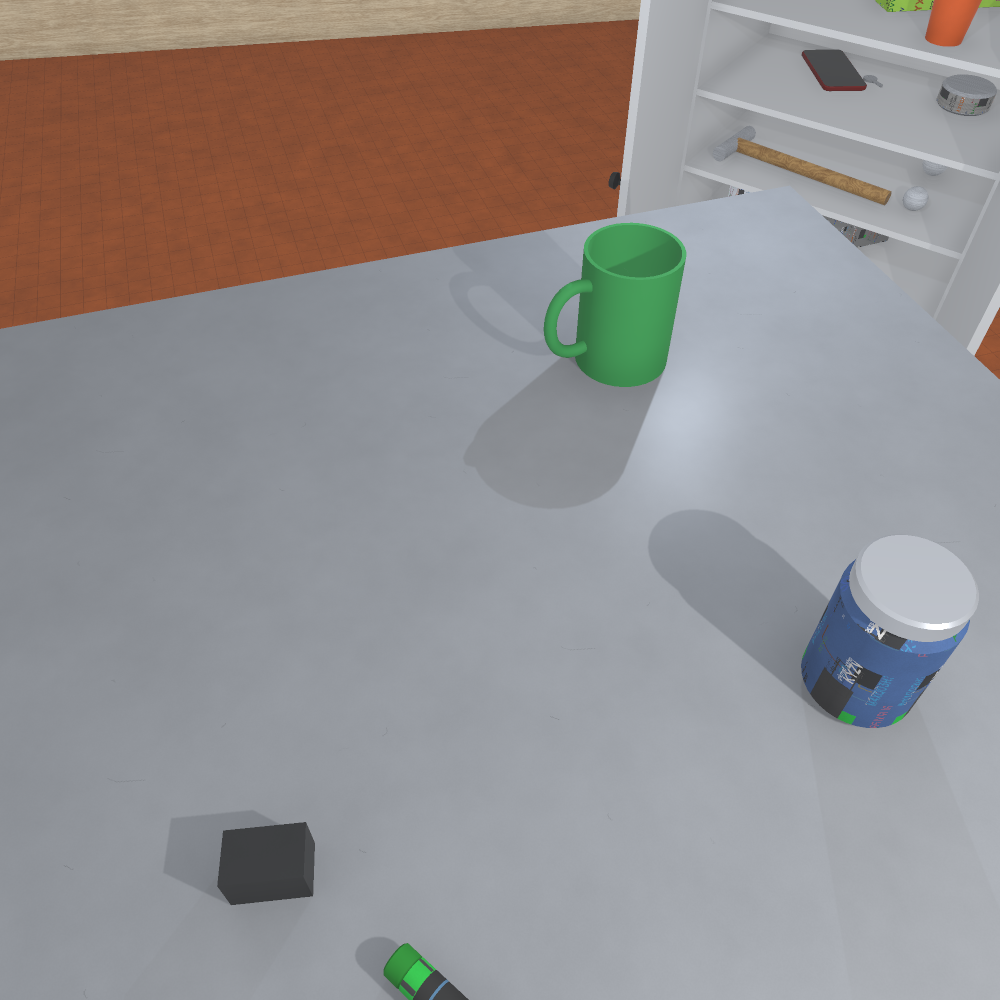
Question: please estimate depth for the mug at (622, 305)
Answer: About 64.3 cm.

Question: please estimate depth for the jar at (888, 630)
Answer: About 43.7 cm.

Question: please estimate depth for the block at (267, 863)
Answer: About 42.5 cm.

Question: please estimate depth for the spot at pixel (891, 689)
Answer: About 46.5 cm.

